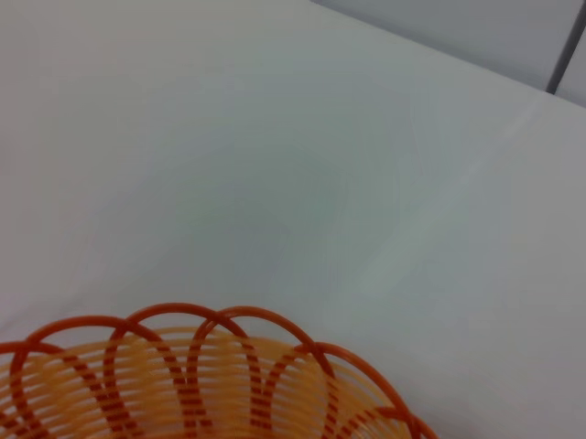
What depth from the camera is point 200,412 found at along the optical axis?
0.22 m

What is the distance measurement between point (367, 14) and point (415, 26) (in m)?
0.04

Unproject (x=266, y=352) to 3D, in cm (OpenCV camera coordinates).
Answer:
(-1.3, 5.5, 23.0)

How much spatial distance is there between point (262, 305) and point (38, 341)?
0.308 feet

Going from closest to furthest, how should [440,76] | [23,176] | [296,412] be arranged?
[296,412] < [23,176] < [440,76]

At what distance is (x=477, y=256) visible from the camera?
0.859ft

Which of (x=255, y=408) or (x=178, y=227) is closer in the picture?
(x=255, y=408)

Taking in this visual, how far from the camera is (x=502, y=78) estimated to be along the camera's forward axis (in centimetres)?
34.9

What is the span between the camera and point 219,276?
0.26 m

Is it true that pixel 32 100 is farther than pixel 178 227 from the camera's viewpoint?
Yes

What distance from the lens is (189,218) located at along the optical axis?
27.9cm

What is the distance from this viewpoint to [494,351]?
23.0 cm

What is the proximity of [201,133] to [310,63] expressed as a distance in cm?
9.2

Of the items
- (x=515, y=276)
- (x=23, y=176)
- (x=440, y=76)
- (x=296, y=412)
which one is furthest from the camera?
(x=440, y=76)

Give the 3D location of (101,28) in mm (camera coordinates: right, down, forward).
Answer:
(-138, -134, 389)

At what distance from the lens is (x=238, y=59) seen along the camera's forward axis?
1.197 feet

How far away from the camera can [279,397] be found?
0.22m

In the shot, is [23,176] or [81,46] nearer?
[23,176]

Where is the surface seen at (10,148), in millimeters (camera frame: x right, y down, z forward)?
(-161, -40, 313)

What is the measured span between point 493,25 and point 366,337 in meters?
0.21

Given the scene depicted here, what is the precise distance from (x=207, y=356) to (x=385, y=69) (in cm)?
21.9

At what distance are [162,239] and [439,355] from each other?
0.456 feet

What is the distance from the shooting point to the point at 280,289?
9.88 inches
